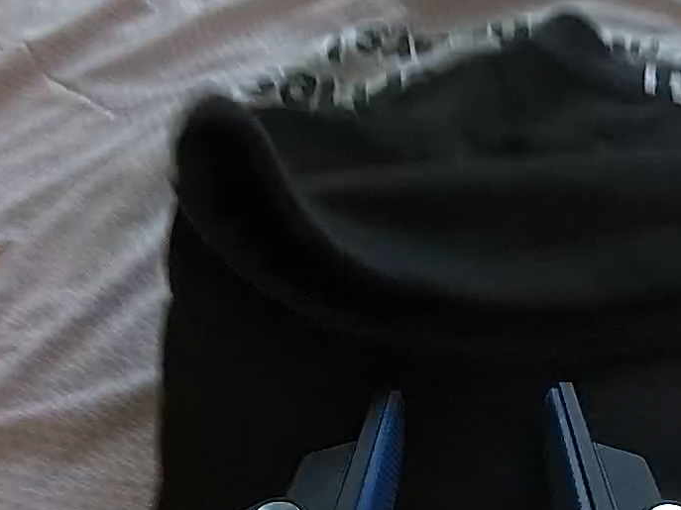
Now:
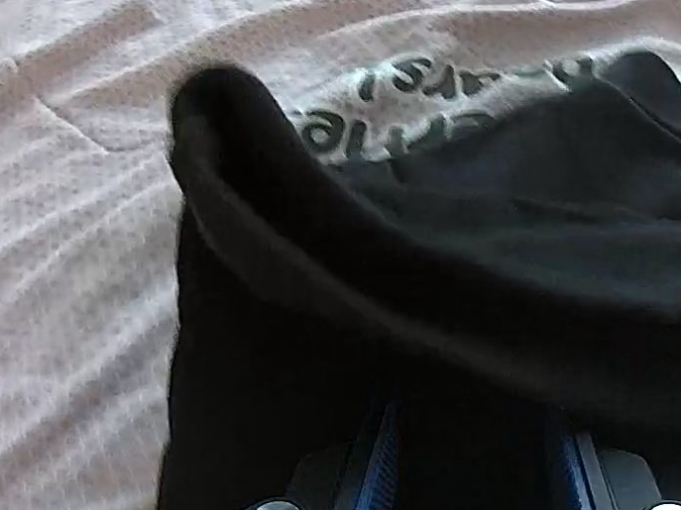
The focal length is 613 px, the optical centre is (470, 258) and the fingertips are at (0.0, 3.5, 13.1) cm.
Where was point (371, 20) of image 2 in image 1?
out of view
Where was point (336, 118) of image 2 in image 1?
[309, 78]
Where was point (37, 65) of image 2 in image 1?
[44, 48]
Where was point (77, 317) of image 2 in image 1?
[96, 238]
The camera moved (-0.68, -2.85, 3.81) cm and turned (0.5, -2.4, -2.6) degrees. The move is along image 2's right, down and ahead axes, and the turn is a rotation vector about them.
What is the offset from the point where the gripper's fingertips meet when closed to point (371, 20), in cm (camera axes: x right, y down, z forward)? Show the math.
In image 1: out of view, so can't triangulate
Depth by eye ≈ 25.2 cm
Right of the camera ≈ -4.3 cm
Down from the camera ≈ -10.5 cm
From the fingertips = (right, down, depth) - fingertips = (-4.3, -10.5, 25.2) - (0.0, 3.5, 13.1) = (-4.3, -14.0, 12.1) cm
Would the fingertips close on that exact spot? no
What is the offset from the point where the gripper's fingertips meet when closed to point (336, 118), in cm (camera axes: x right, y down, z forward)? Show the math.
In image 1: (309, 78)
Lens distortion: too large to triangulate
Depth by eye ≈ 21.2 cm
Right of the camera ≈ -4.8 cm
Down from the camera ≈ -5.0 cm
From the fingertips = (right, down, depth) - fingertips = (-4.8, -5.0, 21.2) - (0.0, 3.5, 13.1) = (-4.8, -8.5, 8.1) cm
Would the fingertips close on that exact spot? no
